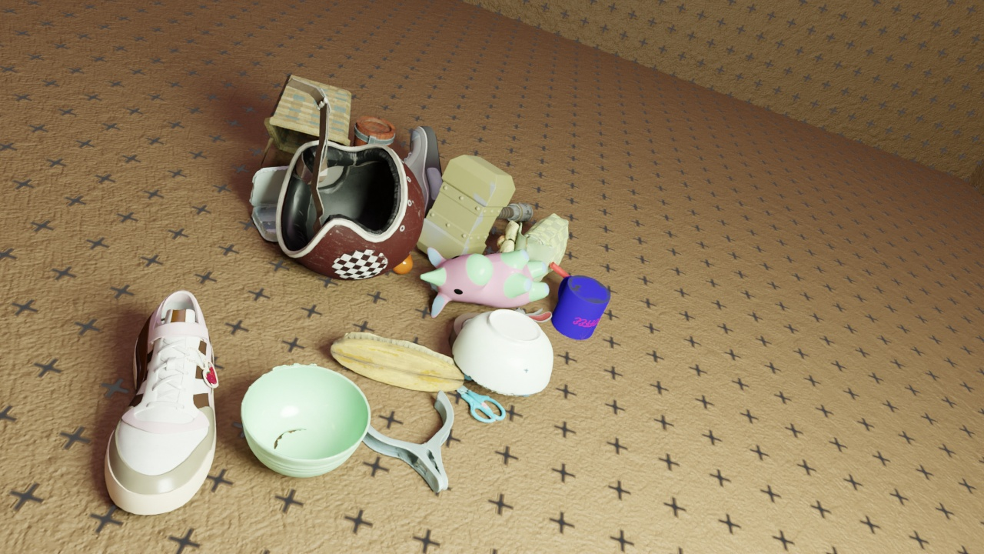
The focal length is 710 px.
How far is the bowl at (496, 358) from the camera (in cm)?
104.1
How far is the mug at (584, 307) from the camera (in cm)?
125.3
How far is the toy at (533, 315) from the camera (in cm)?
121.0
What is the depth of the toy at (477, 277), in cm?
120.3
